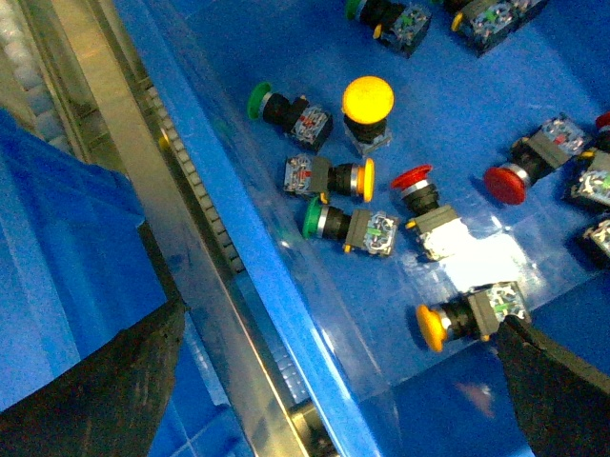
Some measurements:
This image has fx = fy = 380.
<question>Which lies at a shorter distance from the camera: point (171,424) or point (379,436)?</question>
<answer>point (379,436)</answer>
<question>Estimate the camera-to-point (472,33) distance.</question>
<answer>33.8 cm</answer>
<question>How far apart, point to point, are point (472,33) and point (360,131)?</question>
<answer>14.1 cm</answer>
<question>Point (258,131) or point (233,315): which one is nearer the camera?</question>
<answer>point (233,315)</answer>
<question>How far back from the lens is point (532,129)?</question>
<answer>33.2 cm</answer>
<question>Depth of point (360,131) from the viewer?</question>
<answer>31.8 cm</answer>
